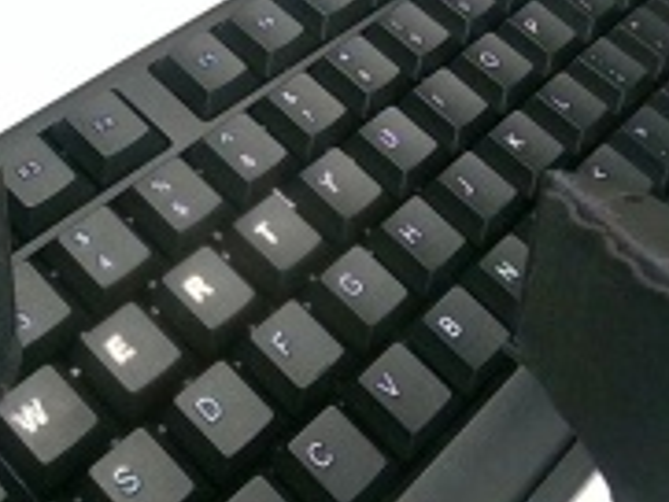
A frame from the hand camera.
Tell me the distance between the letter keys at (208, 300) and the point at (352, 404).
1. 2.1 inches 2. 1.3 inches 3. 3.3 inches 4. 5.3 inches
2. 1.3 inches
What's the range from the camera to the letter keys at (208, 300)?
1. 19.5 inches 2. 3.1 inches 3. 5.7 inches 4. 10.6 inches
3. 5.7 inches
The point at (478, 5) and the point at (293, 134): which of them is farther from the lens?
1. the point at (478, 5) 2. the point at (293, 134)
1. the point at (478, 5)
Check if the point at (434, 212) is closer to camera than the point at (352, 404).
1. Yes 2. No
2. No
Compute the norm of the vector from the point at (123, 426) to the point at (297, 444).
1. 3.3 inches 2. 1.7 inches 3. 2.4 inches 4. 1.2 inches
4. 1.2 inches
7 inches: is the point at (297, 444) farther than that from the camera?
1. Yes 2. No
2. No
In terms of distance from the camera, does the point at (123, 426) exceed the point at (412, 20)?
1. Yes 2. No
2. No
